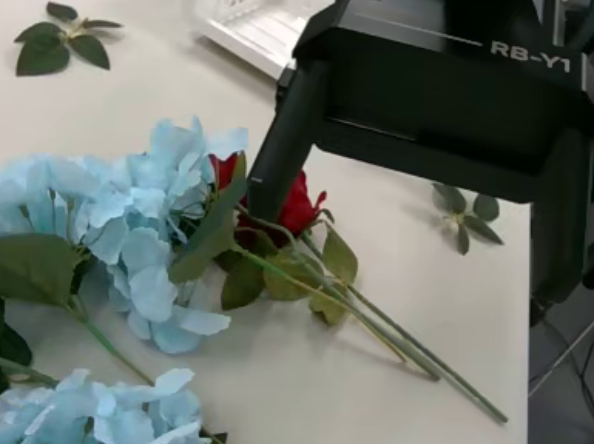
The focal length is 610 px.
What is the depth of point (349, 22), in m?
0.21
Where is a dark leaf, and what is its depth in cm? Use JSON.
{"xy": [91, 50], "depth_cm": 67.7}
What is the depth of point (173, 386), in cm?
33.5
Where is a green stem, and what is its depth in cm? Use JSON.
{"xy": [11, 367], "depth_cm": 37.1}
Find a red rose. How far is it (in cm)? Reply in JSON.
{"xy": [300, 213], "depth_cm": 54.7}
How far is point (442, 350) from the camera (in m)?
0.57
